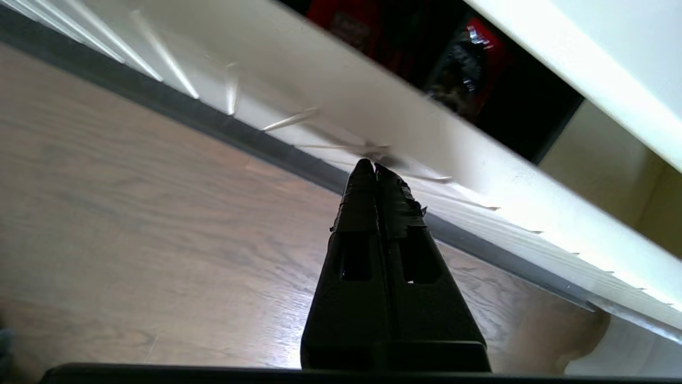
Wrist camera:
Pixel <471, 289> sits 25.6 inches from the camera.
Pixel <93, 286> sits 17.7 inches from the camera.
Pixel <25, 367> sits 17.1 inches from the camera.
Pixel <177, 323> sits 19.2 inches from the camera.
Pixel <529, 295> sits 27.5 inches from the camera.
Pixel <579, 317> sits 29.8 inches from the camera.
